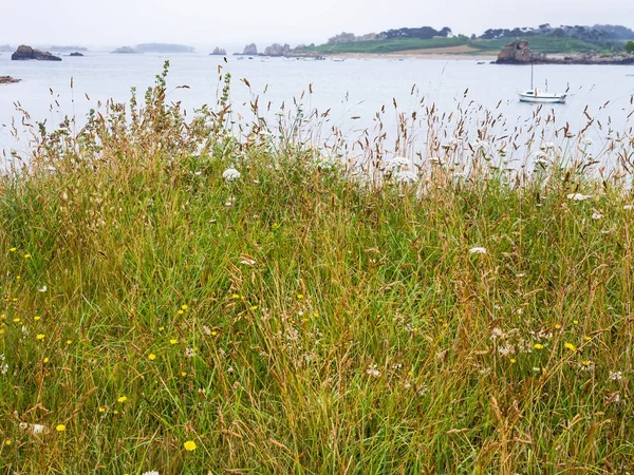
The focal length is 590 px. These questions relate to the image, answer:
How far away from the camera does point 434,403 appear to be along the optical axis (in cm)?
200

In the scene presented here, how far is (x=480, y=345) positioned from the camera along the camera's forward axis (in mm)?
2357

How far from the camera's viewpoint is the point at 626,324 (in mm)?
2350

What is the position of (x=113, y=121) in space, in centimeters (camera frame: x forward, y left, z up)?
(530, 183, 104)

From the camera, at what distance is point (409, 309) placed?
104 inches

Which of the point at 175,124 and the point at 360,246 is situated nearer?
the point at 360,246

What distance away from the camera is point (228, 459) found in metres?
1.91

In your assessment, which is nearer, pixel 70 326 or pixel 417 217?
pixel 70 326

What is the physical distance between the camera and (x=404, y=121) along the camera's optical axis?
4.69 m

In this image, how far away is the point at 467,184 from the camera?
4.40 metres

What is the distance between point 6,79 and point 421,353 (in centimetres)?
2713

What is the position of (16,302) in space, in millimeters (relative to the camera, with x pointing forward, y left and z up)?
(2803, 1433, -310)

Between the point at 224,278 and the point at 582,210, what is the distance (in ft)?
7.69

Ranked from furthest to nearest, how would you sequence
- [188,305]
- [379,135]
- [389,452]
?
[379,135] > [188,305] > [389,452]

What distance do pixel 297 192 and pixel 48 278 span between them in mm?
1817

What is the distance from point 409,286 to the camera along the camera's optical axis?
9.24 feet

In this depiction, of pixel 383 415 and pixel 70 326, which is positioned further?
pixel 70 326

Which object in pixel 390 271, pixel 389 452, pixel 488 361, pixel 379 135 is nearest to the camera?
pixel 389 452

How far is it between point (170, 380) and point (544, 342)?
5.19 ft

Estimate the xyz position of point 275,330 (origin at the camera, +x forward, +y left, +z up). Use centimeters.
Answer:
(258, 18, -41)

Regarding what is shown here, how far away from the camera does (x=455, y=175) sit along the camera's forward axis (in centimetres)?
422

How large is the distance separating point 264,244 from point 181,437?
1547 mm

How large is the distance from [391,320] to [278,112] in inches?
108
